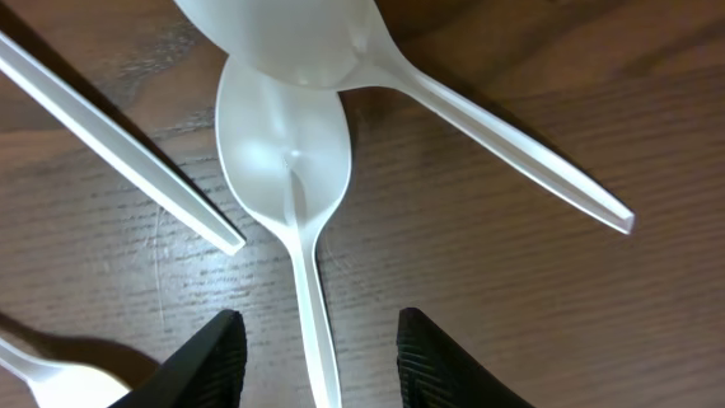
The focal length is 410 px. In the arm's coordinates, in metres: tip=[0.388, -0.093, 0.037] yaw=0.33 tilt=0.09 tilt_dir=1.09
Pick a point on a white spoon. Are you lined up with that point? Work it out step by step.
White spoon: at (283, 131)
Going straight down, the gripper lands at: (305, 241)
Error right in the image ~ -0.007 m
Error up in the image ~ 0.039 m
Image right, in the arm's axes = (cos(yaw), sin(yaw)) = (cos(0.33), sin(0.33)) = (0.946, 0.324)
Image up, in the arm's axes = (-sin(yaw), cos(yaw)) = (-0.324, 0.946)
Move = error right * image right + error up * image up = -0.007 * (0.946, 0.324) + 0.039 * (-0.324, 0.946) = (-0.019, 0.035) m
Target = tip + move = (0.388, -0.093) + (-0.019, 0.035) = (0.369, -0.058) m
Length of the move = sqrt((-0.019)**2 + 0.035**2) = 0.040 m
Lined up (within 0.02 m)? 0.040 >= 0.02, so no
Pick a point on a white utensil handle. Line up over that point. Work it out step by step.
White utensil handle: at (87, 122)
Going straight down, the gripper lands at: (305, 241)
Error right in the image ~ -0.065 m
Error up in the image ~ 0.042 m
Image right, in the arm's axes = (cos(yaw), sin(yaw)) = (cos(0.33), sin(0.33)) = (0.946, 0.324)
Image up, in the arm's axes = (-sin(yaw), cos(yaw)) = (-0.324, 0.946)
Move = error right * image right + error up * image up = -0.065 * (0.946, 0.324) + 0.042 * (-0.324, 0.946) = (-0.075, 0.019) m
Target = tip + move = (0.388, -0.093) + (-0.075, 0.019) = (0.313, -0.074) m
Length of the move = sqrt((-0.075)**2 + 0.019**2) = 0.077 m
Lined up to begin with (within 0.02 m)? 0.077 >= 0.02, so no
